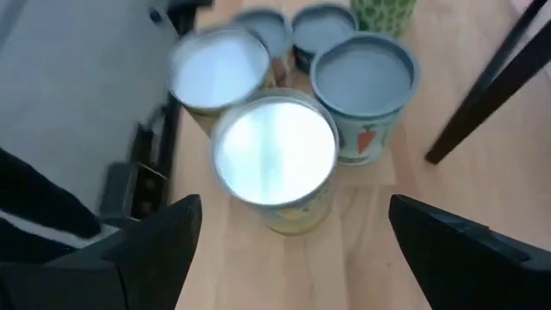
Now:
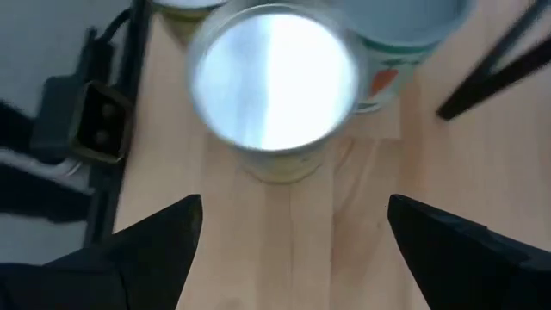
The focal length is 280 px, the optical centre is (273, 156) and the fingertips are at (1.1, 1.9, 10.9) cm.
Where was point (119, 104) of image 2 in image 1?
[158, 179]
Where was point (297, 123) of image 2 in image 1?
[298, 180]
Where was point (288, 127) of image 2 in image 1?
[292, 184]
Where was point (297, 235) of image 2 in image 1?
[315, 279]
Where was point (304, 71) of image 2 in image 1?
[298, 141]
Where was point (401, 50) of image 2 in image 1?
[373, 117]
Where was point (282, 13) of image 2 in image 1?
[279, 102]
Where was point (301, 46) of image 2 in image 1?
[294, 123]
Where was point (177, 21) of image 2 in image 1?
[203, 117]
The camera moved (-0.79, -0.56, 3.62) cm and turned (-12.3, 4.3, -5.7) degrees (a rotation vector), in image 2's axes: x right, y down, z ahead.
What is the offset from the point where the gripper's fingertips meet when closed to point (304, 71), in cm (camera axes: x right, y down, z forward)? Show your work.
Match in image 1: (298, 141)
Lens distortion: small
With the camera's turn undone = (298, 141) rotated by (12.3, -4.3, 5.7) degrees = (282, 81)
Shift in x = 282 - 304 = -22 px
Pixels from centre = 282 - 273 = 9 px
Depth = (focal length * move right - pixels from centre * move ahead) / shift = (280 * (-0.79) - 9 * 3.62) / (-22) = (-221.2 - 32.58) / (-22) = -253.78 / (-22) = 11.5 cm
Right of the camera = (x - centre x) * depth / focal length = (304 - 273) * 11.5 / 280 = 1.3 cm
Down from the camera = (y - centre y) * depth / focal length = (71 - 156) * 11.5 / 280 = -3.5 cm
Offset = (right, down, depth) - fingertips = (1.3, -3.5, 11.5) - (1.1, 1.9, 10.9) = (0.2, -5.4, 0.6) cm
Would the fingertips close on that exact spot? no
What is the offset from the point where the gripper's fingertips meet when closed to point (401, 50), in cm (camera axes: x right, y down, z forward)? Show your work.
Match in image 1: (373, 117)
Lens distortion: small
With the camera's turn undone = (373, 117) rotated by (12.3, -4.3, 5.7) degrees = (361, 64)
Shift in x = 361 - 401 = -40 px
Pixels from centre = 361 - 273 = 88 px
Depth = (focal length * move right - pixels from centre * move ahead) / shift = (280 * (-0.79) - 88 * 3.62) / (-40) = (-221.2 - 318.56) / (-40) = -539.76 / (-40) = 13.5 cm
Right of the camera ≈ 6.3 cm
Down from the camera ≈ -5.2 cm
Offset = (right, down, depth) - fingertips = (6.3, -5.2, 13.5) - (1.1, 1.9, 10.9) = (5.2, -7.1, 2.6) cm
Would the fingertips close on that exact spot? no
